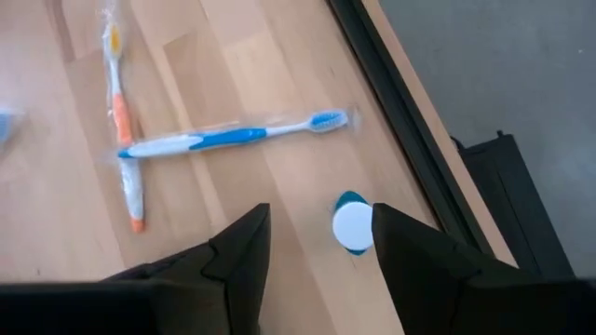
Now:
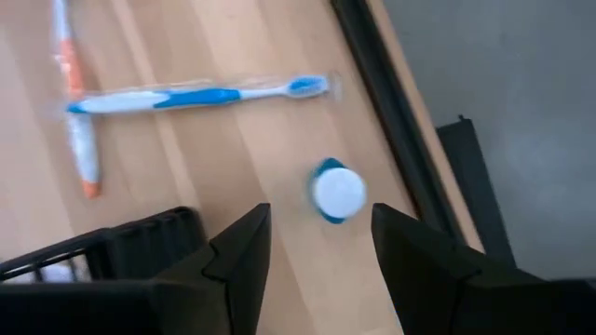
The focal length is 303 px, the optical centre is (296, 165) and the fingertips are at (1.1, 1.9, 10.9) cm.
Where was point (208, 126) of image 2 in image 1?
[238, 162]
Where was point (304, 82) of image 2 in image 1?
[324, 117]
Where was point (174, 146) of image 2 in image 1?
[208, 183]
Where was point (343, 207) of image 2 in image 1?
[360, 240]
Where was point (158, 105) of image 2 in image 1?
[193, 147]
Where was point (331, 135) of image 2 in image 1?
[355, 166]
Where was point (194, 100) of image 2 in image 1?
[224, 140]
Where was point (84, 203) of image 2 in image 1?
[132, 238]
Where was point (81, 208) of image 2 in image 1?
[130, 243]
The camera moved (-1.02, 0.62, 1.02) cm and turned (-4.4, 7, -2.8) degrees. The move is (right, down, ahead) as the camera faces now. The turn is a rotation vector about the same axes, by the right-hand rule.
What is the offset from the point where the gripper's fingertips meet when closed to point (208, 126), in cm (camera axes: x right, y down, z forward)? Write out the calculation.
Match in image 1: (238, 162)
Lens distortion: small
Corrected for the turn = (238, 162) rotated by (4.4, -7, 2.8) degrees = (199, 134)
Shift in x = 199 − 208 = -9 px, too small to triangulate
Depth ≈ 22.8 cm
Right of the camera = (x − centre x) × depth / focal length = (208 − 296) × 22.8 / 303 = -6.6 cm
Down from the camera = (y − centre y) × depth / focal length = (126 − 165) × 22.8 / 303 = -2.9 cm
From the fingertips = (right, down, depth) − fingertips = (-6.6, -2.9, 22.8) − (1.1, 1.9, 10.9) = (-7.7, -4.8, 11.9) cm
Between the fingers? no
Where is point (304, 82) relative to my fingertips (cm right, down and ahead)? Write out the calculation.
Match in image 1: (324, 117)
Lens distortion: small
Corrected for the turn = (324, 117) rotated by (4.4, -7, 2.8) degrees = (290, 94)
Shift in x = 290 − 304 = -14 px
Pixels from centre = 290 − 296 = -6 px
Depth = (focal length × move right − pixels from centre × move ahead) / shift = (303 × (-1.02) − (-6) × 1.02) / (-14) = (-309.06 − (-6.12)) / (-14) = -302.94 / (-14) = 21.6 cm
Right of the camera = (x − centre x) × depth / focal length = (304 − 296) × 21.6 / 303 = 0.6 cm
Down from the camera = (y − centre y) × depth / focal length = (82 − 165) × 21.6 / 303 = -5.9 cm
From the fingertips = (right, down, depth) − fingertips = (0.6, -5.9, 21.6) − (1.1, 1.9, 10.9) = (-0.5, -7.8, 10.7) cm
Between the fingers? no
